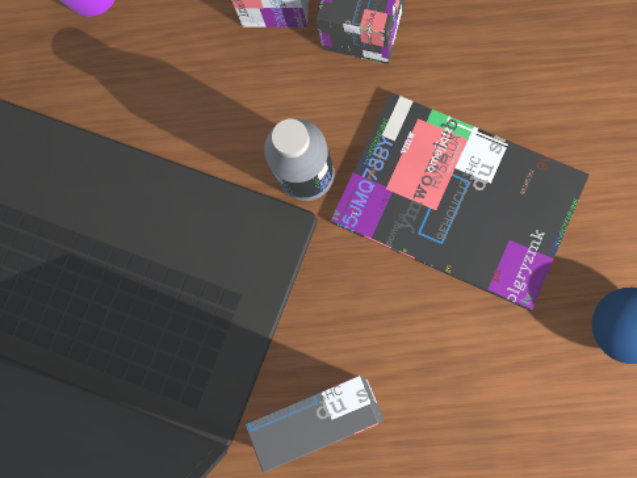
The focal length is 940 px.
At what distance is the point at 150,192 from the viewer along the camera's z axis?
0.90m

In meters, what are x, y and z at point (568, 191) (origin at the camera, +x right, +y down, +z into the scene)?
(0.232, -0.045, 0.870)

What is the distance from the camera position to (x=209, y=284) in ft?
2.90

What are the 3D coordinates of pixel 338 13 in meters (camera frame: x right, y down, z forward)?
(0.018, -0.204, 0.848)

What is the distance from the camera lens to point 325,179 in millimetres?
860

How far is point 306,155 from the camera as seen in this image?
0.80 meters

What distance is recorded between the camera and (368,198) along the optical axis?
886 millimetres

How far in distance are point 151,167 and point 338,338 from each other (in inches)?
9.54

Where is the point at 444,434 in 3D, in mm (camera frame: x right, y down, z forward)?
(114, 176, 853)

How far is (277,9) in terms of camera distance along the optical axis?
89.2 cm

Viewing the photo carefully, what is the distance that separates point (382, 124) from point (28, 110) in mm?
349

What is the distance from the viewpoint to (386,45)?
0.87m

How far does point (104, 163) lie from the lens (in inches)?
35.97

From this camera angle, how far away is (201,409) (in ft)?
2.84
